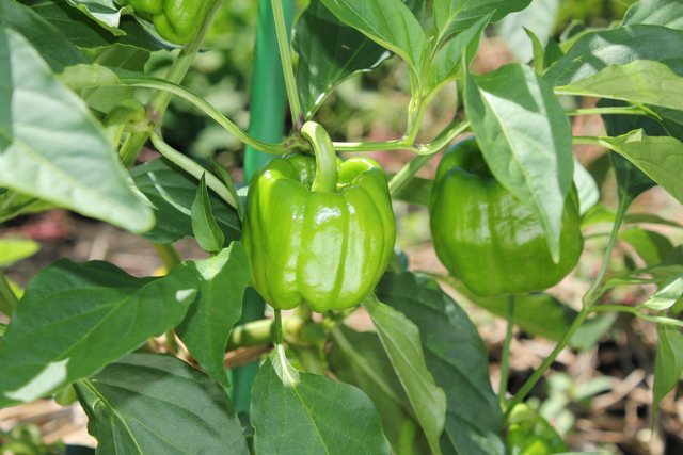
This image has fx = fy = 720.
How wide is the green bell pepper near (317, 228), so I know how far to open the claw in cm? A rough figure will do. -> 9 centimetres
i need the depth for the green bell pepper near (317, 228)
I need it in cm. A rough figure will do. -> 40 centimetres
